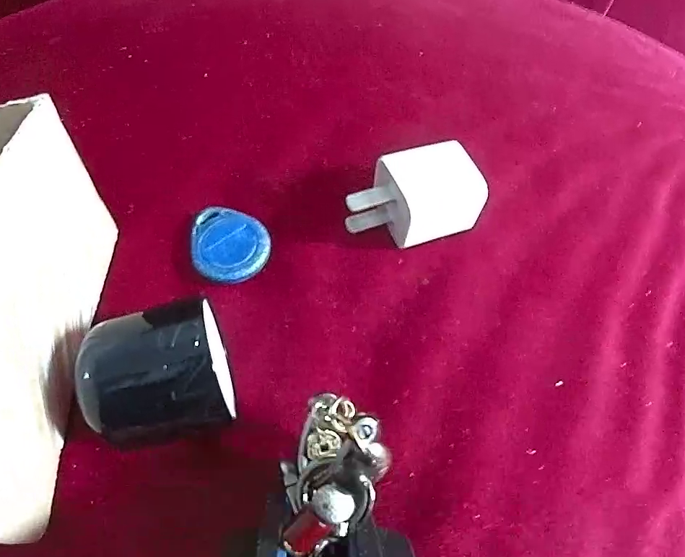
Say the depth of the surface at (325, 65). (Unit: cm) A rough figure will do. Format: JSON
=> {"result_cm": 20}
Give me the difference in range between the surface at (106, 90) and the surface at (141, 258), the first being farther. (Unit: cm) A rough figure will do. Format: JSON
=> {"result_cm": 5}
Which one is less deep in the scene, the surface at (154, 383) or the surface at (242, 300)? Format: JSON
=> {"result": "surface at (154, 383)"}
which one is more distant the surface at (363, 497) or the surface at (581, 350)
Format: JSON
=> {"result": "surface at (581, 350)"}
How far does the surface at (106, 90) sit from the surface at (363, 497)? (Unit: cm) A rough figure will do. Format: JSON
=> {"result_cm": 22}
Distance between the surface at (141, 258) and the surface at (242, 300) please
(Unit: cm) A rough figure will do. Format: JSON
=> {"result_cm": 4}
